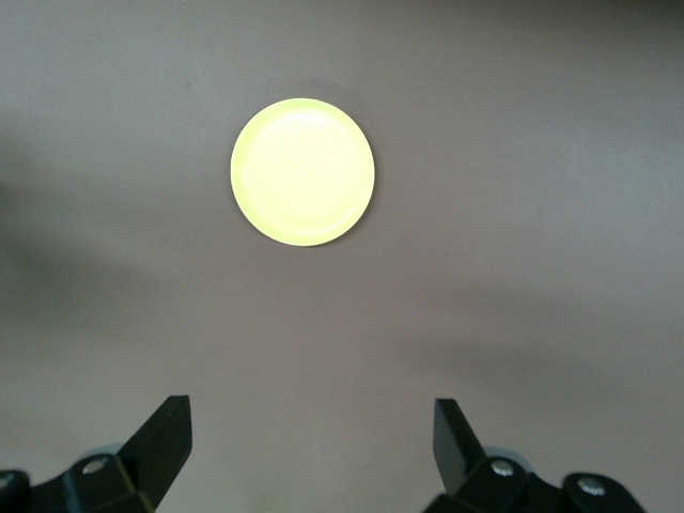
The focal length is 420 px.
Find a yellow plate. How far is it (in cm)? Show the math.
Location: (302, 170)
Edge pixels: (302, 98), (302, 245)
Size in the image = 245 - 98 = 147 px
Actual size: about 18.6 cm
Distance = focal length * actual size / size in the image = 420 * 18.6 / 147 = 53.1 cm
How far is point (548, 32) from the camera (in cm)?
49.5
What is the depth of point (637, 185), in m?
0.523
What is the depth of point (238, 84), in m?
0.527
